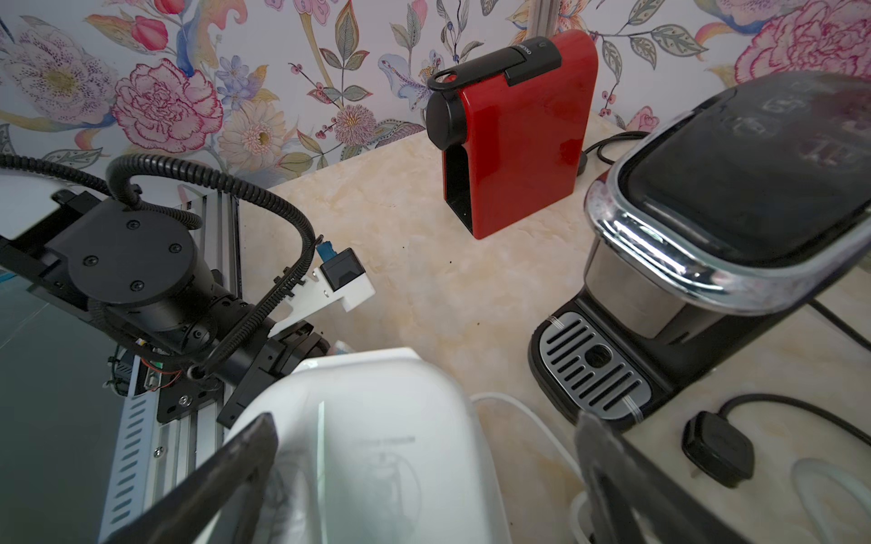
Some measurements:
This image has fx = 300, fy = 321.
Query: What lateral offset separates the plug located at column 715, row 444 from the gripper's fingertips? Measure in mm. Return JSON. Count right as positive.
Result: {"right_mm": 229}
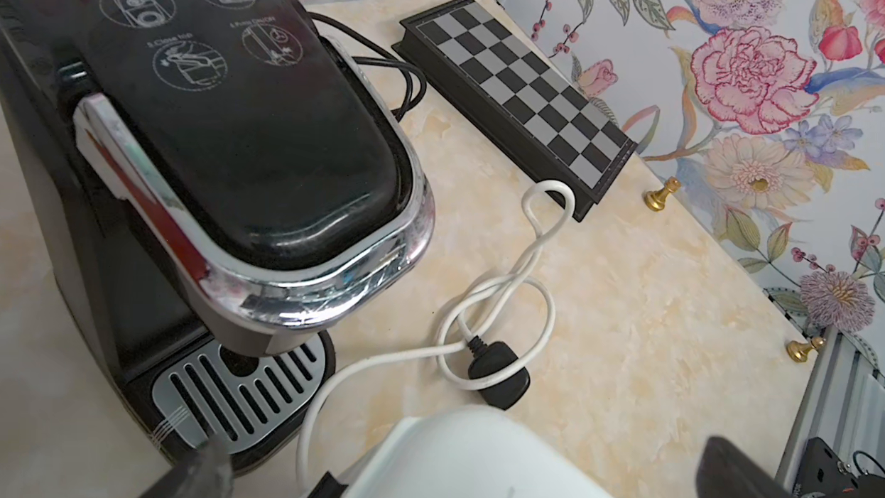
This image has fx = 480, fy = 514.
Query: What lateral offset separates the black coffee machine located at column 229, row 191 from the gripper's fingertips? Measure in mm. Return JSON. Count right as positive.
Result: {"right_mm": -74}
